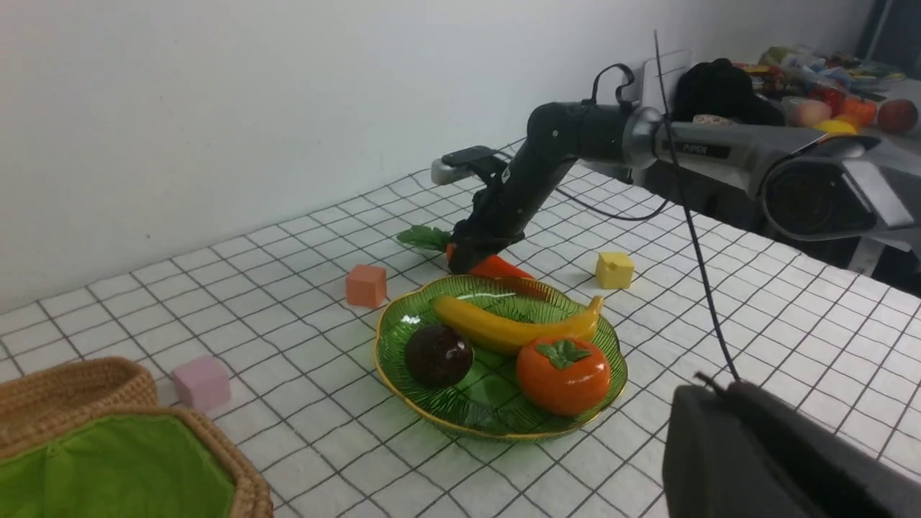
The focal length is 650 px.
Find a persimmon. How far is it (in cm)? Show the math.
Location: (561, 365)
Endpoints: (517, 374), (609, 379)
Size in the image = sqrt((609 - 517)^2 + (379 - 374)^2) = 92 px
Physical size: about 8.4 cm
Depth = focal length * physical size / size in the image = 650 * 8.4 / 92 = 59.3 cm
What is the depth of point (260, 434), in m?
0.583
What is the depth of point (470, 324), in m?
0.669
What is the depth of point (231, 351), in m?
0.673
